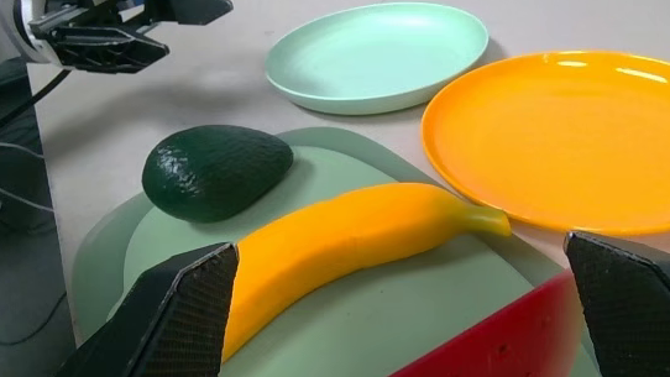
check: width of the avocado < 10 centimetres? Yes
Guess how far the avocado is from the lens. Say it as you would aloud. Twenty-seven centimetres
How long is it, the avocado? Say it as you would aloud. Eight centimetres
